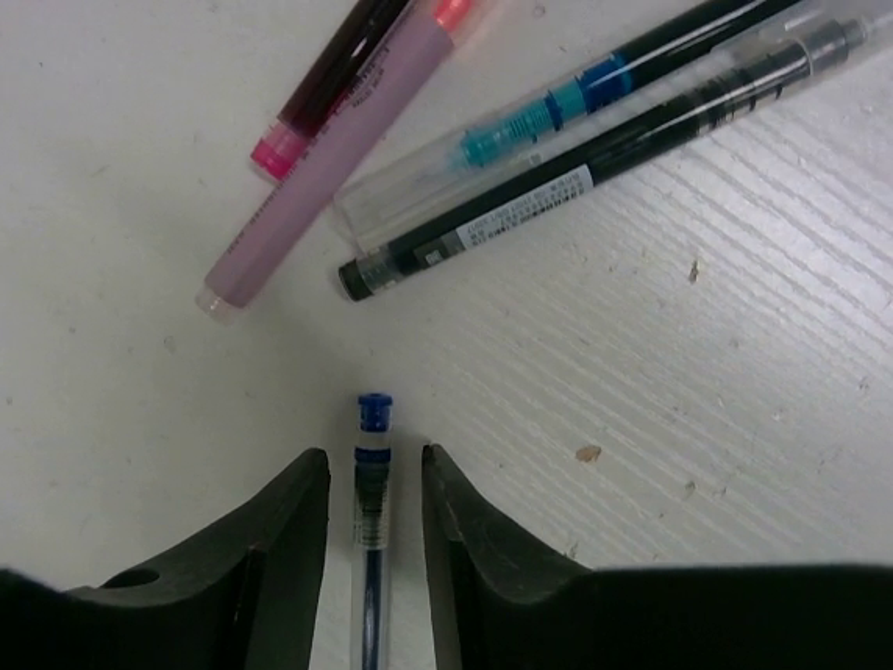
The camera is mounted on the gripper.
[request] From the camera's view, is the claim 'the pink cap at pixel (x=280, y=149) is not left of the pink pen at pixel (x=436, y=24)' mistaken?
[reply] Yes.
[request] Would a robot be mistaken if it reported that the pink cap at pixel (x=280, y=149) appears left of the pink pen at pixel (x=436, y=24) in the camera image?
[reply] No.
